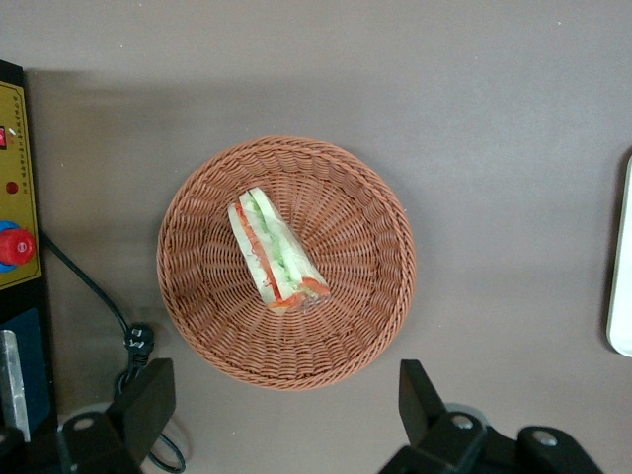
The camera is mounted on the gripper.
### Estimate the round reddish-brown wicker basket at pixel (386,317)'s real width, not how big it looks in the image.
29 centimeters

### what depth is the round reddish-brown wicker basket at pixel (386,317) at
44 centimeters

